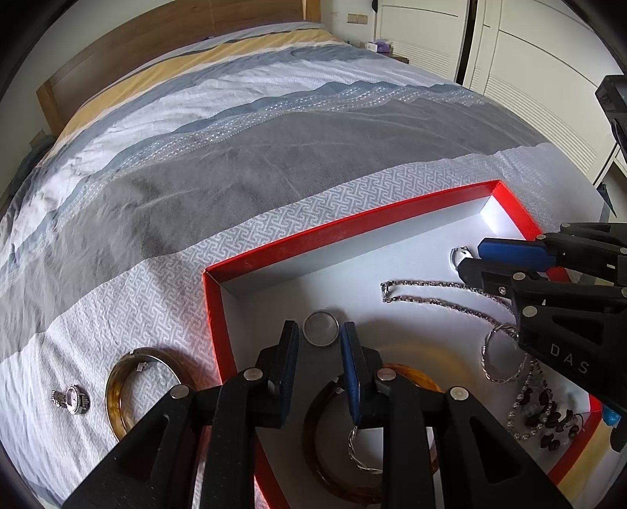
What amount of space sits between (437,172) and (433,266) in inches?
3.90

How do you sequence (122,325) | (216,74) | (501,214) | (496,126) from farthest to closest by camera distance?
1. (216,74)
2. (496,126)
3. (501,214)
4. (122,325)

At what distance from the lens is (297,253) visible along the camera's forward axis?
12.4cm

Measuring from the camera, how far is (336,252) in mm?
137

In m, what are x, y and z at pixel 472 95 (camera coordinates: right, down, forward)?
(0.362, -0.403, 0.372)

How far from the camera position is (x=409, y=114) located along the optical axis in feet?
0.864

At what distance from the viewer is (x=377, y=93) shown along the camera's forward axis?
30.6 centimetres

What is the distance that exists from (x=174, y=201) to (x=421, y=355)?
221 millimetres

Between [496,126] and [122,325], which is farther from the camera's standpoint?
[496,126]

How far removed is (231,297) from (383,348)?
0.288ft

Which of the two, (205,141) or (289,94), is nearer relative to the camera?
(205,141)

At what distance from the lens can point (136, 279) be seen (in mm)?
138

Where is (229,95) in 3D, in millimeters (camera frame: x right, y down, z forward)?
(-164, -312, 338)

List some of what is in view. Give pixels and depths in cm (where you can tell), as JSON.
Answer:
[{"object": "silver bracelet", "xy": [502, 360]}, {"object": "red box", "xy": [352, 231], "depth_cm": 12.7}, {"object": "watch", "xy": [71, 398]}, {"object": "chain", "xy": [431, 301]}, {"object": "bed", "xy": [235, 156], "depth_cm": 21.3}, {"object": "amber bangle", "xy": [313, 431]}]

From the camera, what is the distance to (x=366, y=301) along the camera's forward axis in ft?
0.445

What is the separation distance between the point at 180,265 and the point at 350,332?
120 millimetres

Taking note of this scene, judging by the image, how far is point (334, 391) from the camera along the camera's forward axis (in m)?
0.108

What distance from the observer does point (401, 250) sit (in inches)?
5.92
